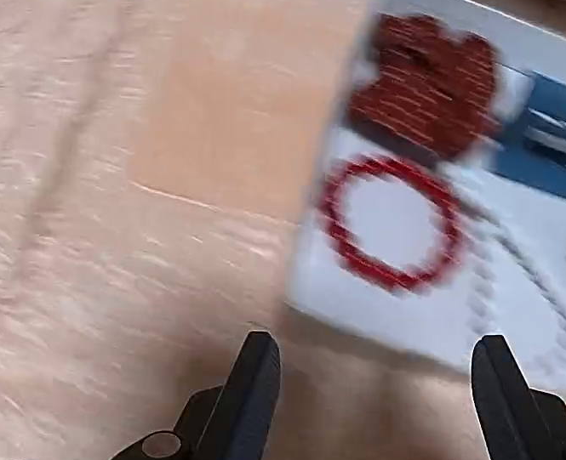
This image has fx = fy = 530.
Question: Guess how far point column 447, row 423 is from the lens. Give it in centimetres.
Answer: 18.4 cm

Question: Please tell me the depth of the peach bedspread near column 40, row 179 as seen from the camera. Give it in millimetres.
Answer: 215 mm

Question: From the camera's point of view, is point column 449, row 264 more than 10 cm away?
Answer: yes

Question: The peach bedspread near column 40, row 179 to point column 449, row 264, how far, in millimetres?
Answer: 184 mm

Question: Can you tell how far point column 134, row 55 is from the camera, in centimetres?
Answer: 25.5 cm

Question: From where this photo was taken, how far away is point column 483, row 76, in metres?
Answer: 0.239 m

